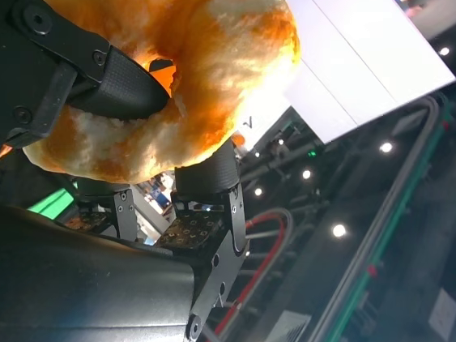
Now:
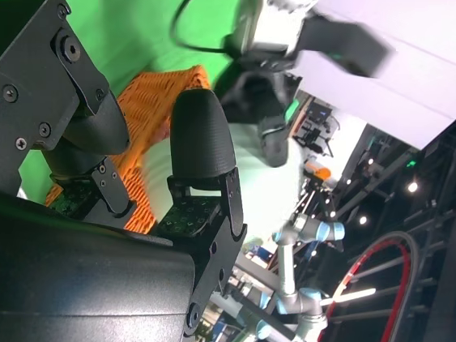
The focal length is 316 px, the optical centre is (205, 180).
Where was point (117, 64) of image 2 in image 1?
out of view
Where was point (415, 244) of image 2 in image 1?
[293, 222]
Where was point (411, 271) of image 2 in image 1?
[281, 243]
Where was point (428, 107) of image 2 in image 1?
[343, 108]
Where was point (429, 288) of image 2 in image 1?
[290, 259]
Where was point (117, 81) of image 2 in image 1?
out of view
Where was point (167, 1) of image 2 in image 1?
out of view
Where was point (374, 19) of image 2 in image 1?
[330, 6]
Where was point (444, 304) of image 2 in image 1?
[297, 274]
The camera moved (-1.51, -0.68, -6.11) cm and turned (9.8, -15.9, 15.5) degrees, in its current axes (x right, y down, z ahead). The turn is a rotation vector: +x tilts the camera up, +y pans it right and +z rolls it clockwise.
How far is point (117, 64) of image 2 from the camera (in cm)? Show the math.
In image 1: out of view, so can't triangulate
Depth by eye ≈ 39.5 cm
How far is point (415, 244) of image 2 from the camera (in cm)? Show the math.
In image 1: (293, 222)
Lens distortion: small
With the camera's turn undone = (293, 222) rotated by (-9.8, 15.9, -15.5) degrees = (421, 245)
Disparity in x = 421 - 415 = 6 px, too small to triangulate
Depth by eye ≈ 367.9 cm
